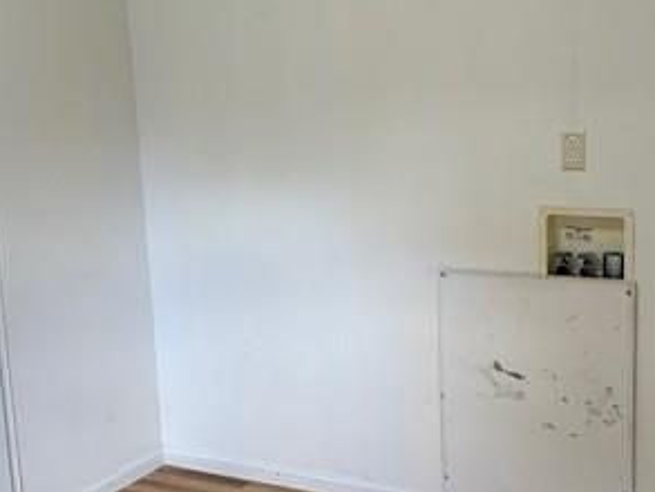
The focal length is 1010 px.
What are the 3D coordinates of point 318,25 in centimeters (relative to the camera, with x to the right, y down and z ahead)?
(-3, -75, 344)

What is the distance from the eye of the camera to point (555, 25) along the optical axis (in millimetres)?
3034

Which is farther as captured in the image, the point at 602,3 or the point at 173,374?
the point at 173,374

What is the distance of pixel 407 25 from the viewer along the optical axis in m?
3.28

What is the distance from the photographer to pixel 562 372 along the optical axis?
3193 millimetres

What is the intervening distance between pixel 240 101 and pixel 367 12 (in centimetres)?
60

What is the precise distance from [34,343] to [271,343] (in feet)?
2.78

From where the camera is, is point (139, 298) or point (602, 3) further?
point (139, 298)

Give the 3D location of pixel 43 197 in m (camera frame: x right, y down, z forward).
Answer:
(-0.98, -0.17, 3.51)

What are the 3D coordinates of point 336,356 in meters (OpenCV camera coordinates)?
(0.03, 0.40, 3.65)

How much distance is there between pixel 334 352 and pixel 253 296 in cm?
38

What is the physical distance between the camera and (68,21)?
3564 millimetres

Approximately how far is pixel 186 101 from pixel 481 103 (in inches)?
45.9

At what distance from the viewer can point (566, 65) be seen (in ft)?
9.96

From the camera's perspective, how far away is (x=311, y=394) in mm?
3728

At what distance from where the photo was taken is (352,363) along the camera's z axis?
3617mm

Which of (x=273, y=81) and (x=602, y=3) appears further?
(x=273, y=81)

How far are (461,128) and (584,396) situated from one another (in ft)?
3.09

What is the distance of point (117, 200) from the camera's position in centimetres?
383

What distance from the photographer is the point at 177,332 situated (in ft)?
13.1

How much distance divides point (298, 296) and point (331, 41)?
3.03 ft
